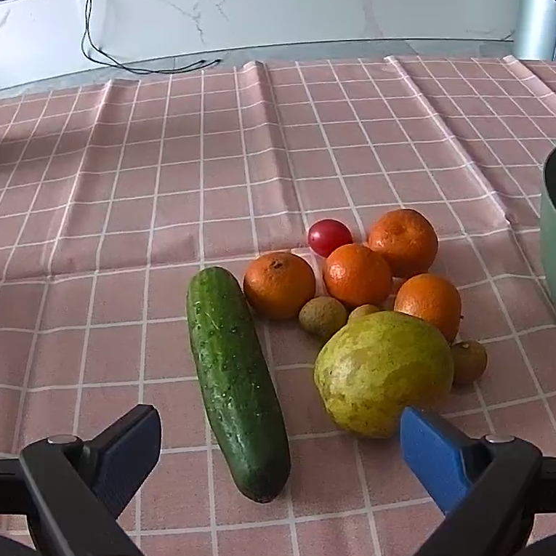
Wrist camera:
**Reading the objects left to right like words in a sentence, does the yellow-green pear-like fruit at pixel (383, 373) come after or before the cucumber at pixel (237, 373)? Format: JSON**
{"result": "after"}

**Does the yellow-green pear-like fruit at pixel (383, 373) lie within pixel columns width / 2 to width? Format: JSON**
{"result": "yes"}

